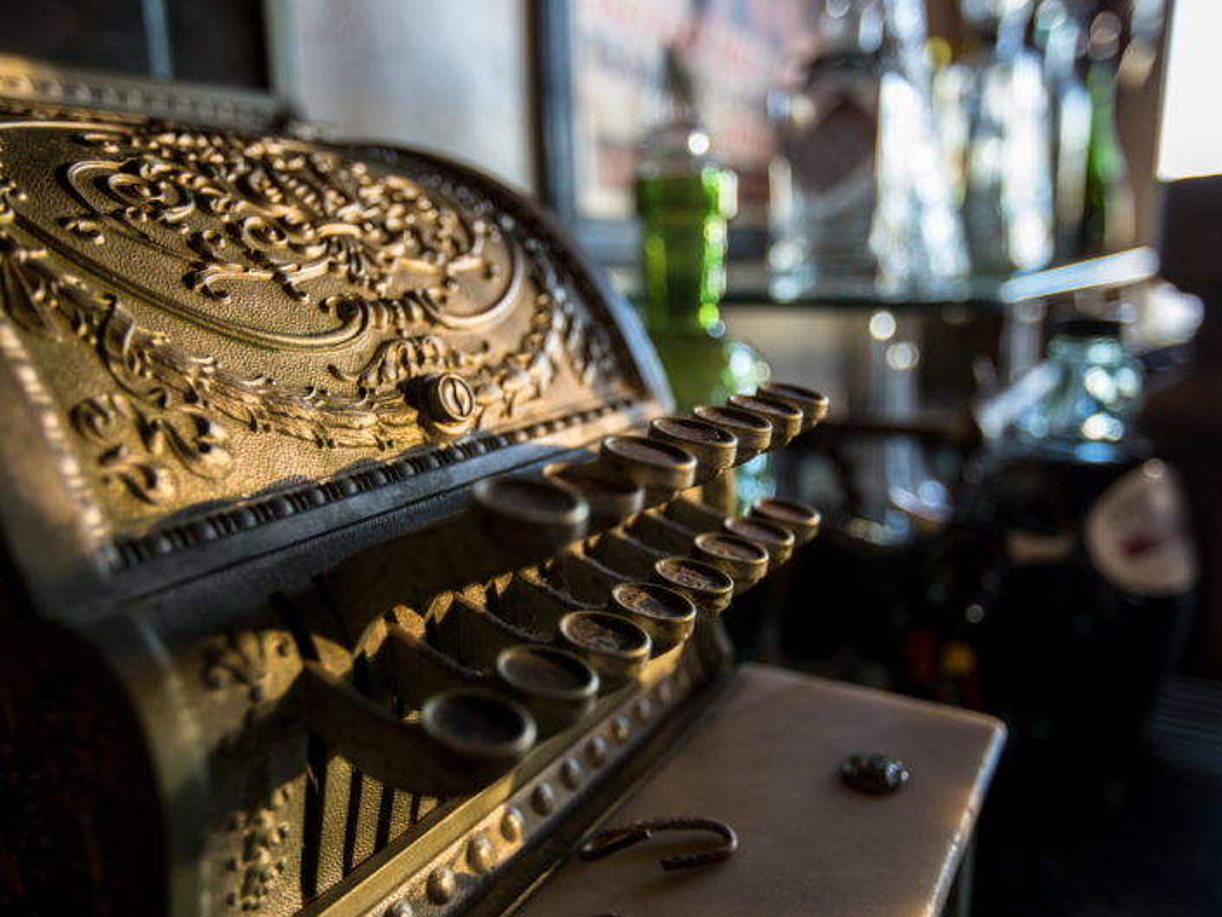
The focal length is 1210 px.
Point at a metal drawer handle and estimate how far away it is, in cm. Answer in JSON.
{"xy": [663, 824], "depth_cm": 41.0}
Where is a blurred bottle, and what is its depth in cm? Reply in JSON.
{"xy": [1077, 552], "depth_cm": 74.2}
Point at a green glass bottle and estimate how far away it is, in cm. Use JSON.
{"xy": [692, 259], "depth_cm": 65.4}
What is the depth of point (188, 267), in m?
0.368
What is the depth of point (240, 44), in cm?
53.4
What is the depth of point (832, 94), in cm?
86.0
